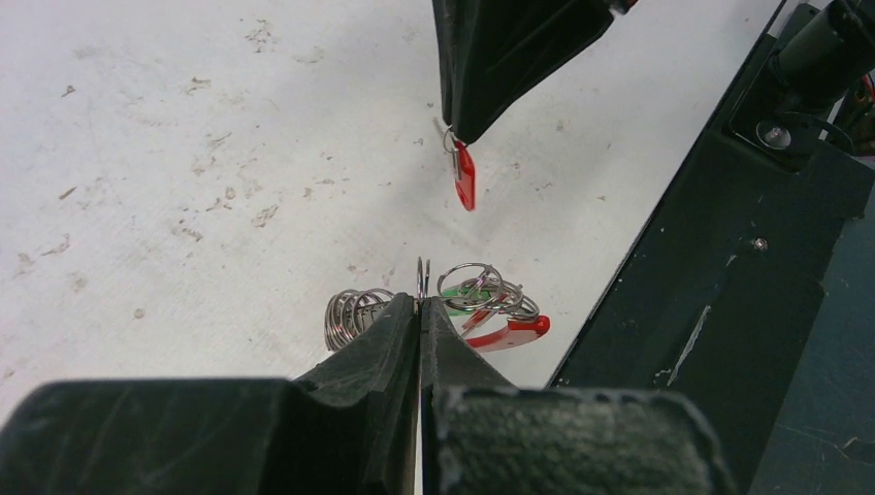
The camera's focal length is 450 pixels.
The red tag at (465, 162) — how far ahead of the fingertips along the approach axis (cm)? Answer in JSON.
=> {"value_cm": 10.7}
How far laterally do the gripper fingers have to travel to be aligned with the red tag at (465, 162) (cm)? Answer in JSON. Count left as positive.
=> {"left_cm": -2.0}
